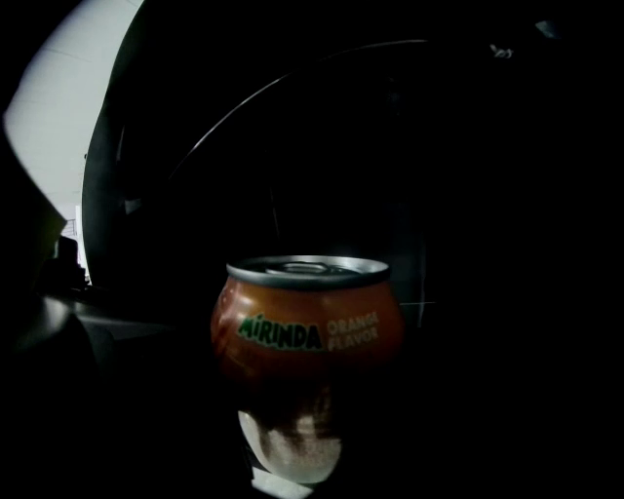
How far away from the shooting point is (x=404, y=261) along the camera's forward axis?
0.723 feet

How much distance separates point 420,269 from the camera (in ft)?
0.683

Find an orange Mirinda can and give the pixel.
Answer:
(307, 322)

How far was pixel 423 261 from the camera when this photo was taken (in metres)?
0.204
